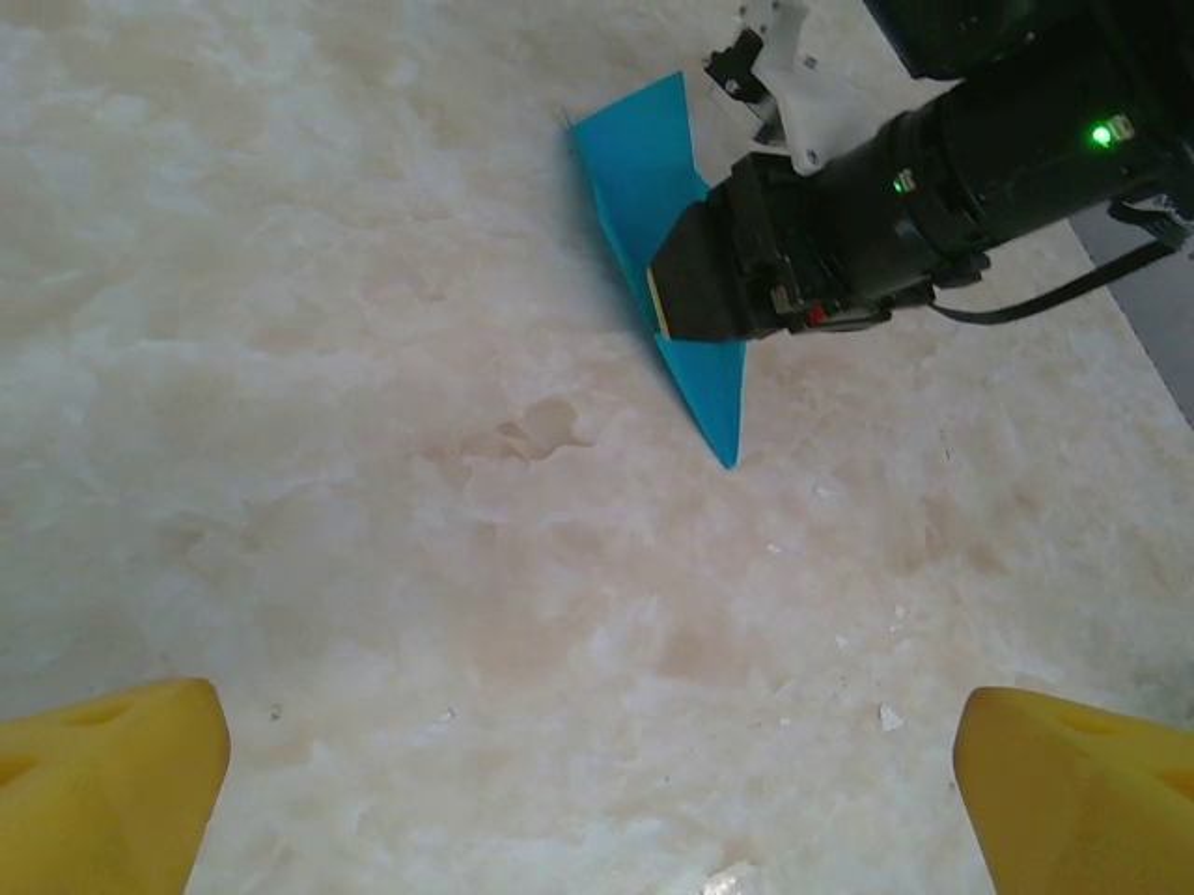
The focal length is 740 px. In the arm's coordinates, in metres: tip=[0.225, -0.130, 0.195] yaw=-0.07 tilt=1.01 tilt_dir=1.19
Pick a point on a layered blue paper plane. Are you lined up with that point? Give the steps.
Layered blue paper plane: at (637, 144)
Spot straight below the gripper: (340, 785)
Offset right in the image ≈ 0.096 m
Offset up in the image ≈ 0.309 m
Image right, in the arm's axes = (cos(yaw), sin(yaw)) = (cos(-0.07), sin(-0.07)) = (0.998, -0.070)
Image up, in the arm's axes = (-sin(yaw), cos(yaw)) = (0.070, 0.998)
Move = offset right × image right + offset up × image up = 0.096 × (0.998, -0.070) + 0.309 × (0.070, 0.998) = (0.117, 0.302) m
New position = tip + move = (0.225, -0.130) + (0.117, 0.302) = (0.342, 0.172) m
Length of the move = √(0.117² + 0.302²) = 0.324 m
Lined up (within 0.02 m)? 0.324 ≥ 0.02, so no
